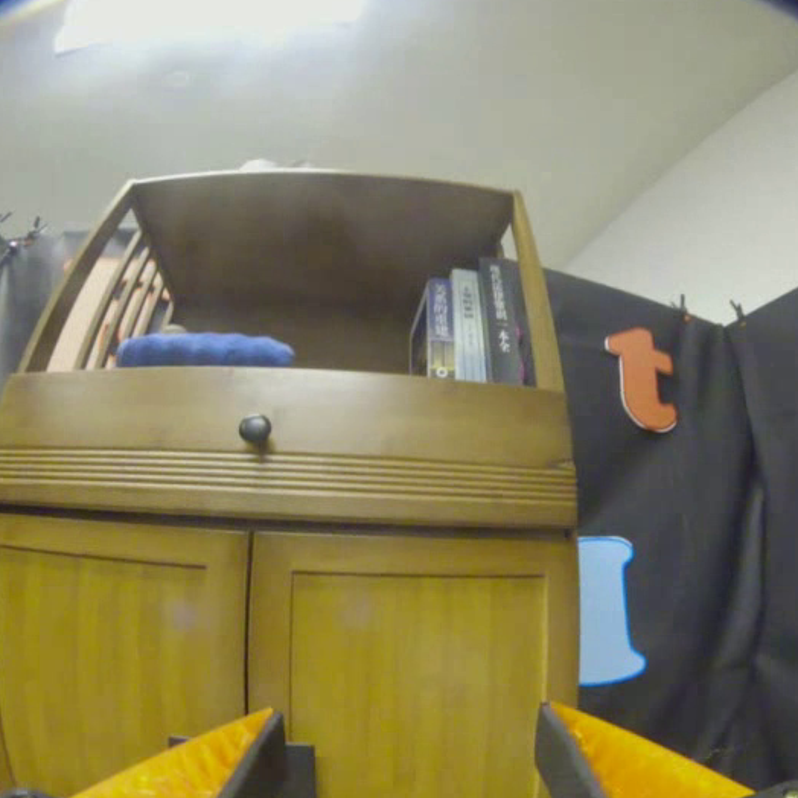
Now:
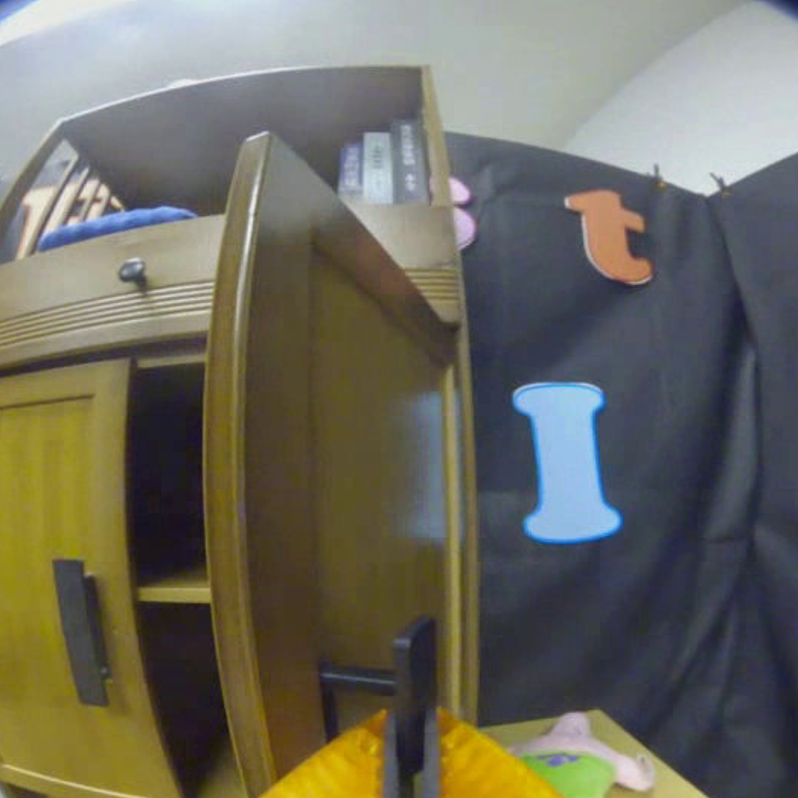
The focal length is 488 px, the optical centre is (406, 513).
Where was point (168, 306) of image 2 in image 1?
[289, 479]
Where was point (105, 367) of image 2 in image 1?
[218, 537]
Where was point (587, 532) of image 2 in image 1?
[617, 674]
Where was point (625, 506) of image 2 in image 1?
[648, 648]
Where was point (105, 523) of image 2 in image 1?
[219, 704]
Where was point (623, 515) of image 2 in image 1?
[647, 656]
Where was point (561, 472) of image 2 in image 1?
[596, 623]
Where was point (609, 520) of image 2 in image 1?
[636, 662]
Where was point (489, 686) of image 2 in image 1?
out of view
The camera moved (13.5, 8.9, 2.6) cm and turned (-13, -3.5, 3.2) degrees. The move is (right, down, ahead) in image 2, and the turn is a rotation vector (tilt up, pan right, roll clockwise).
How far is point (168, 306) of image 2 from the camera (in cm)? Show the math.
In image 1: (289, 479)
Lens distortion: too large to triangulate
Depth by eye ≈ 35.7 cm
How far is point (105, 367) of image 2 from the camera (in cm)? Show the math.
In image 1: (218, 537)
Lens distortion: too large to triangulate
Depth by eye ≈ 35.5 cm
